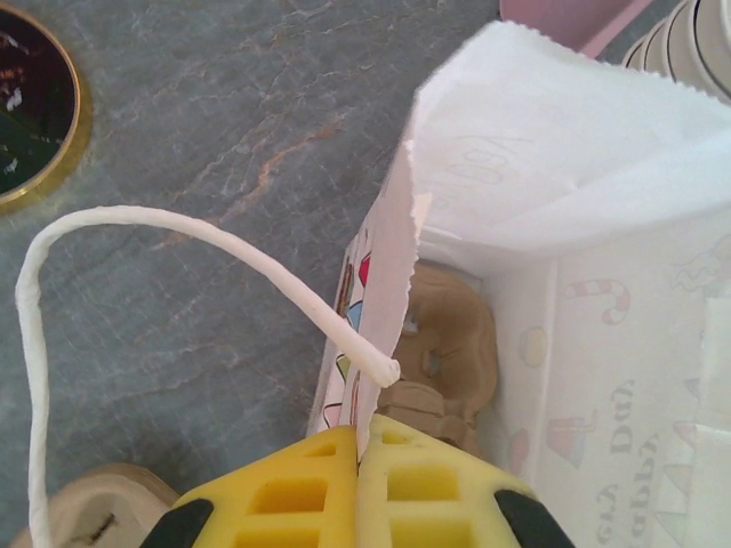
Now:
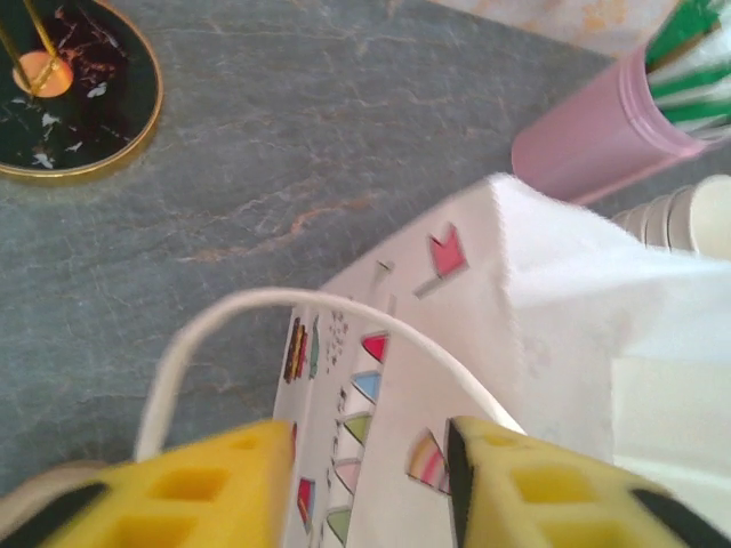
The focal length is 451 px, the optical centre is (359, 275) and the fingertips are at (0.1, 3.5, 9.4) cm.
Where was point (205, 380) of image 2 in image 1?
[212, 360]
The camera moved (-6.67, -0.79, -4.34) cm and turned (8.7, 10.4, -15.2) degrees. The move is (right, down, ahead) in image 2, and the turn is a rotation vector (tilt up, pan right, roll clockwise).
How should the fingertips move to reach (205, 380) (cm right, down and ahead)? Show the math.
Match in image 1: (212, 360)
Lens distortion: small
Corrected for the turn = (212, 360) rotated by (-8.7, -10.4, 15.2) degrees = (78, 384)
Parallax in x = 78 − 205 = -127 px
Pixels from centre = 78 − 359 = -281 px
Depth = (focal length × move right − pixels from centre × move ahead) ÷ parallax = (451 × (-6.67) − (-281) × (-4.34)) ÷ (-127) = (-3008.17 − 1219.54) ÷ (-127) = -4227.71 ÷ (-127) = 33.3 cm
Right of the camera ≈ -11.5 cm
Down from the camera ≈ 7.9 cm
Offset = (right, down, depth) − fingertips = (-11.5, 7.9, 33.3) − (0.1, 3.5, 9.4) = (-11.6, 4.4, 23.9) cm
Would closing now pinch that exact spot? no
